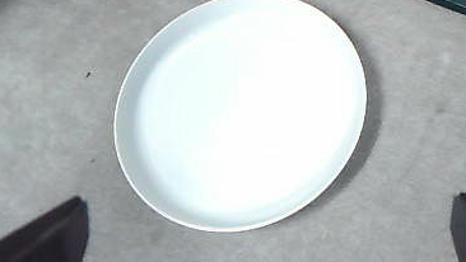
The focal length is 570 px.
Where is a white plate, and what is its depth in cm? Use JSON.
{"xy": [241, 108], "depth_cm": 42.0}
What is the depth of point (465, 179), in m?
0.364
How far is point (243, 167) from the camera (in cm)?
39.9
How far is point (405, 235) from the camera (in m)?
0.357
